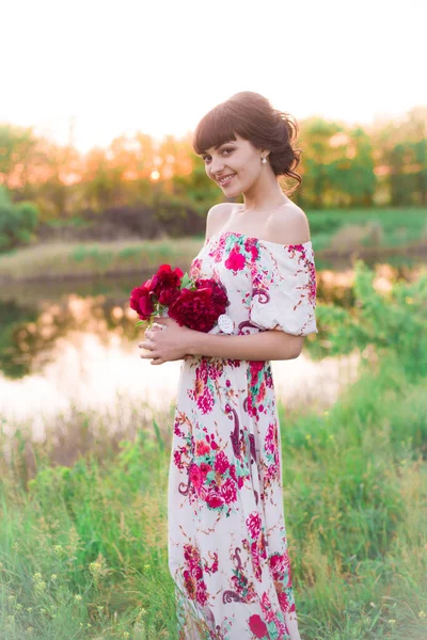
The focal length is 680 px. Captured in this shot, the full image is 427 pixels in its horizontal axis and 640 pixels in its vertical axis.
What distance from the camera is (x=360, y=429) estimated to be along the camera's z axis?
4523 mm

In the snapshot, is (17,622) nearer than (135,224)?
Yes

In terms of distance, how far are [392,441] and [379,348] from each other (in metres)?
2.86

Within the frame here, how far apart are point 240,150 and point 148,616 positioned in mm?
1669

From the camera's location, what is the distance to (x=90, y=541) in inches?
116

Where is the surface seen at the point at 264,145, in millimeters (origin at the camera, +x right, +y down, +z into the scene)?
(155, -534, 2068)

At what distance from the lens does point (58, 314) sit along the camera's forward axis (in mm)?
15055

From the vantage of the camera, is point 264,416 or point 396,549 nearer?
point 264,416

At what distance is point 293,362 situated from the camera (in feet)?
29.9

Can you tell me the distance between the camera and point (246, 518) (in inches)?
82.1

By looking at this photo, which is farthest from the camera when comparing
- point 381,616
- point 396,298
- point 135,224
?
point 135,224

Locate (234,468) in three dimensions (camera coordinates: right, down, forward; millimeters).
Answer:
(64, 458, 2080)

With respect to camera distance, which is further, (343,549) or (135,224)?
(135,224)

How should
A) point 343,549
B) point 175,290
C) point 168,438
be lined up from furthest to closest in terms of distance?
point 168,438 > point 343,549 > point 175,290

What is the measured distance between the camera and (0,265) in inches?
797

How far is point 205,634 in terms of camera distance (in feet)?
7.15

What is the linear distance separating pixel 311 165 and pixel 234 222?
40.1 m

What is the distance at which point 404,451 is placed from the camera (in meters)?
4.05

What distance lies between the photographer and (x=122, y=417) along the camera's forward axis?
18.8 ft

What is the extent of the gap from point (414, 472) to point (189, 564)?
1855 mm

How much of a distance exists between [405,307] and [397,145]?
3747 cm

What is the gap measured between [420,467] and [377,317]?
3.34m

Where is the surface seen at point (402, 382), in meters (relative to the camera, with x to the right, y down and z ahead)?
(1.71, 0.56, 6.09)
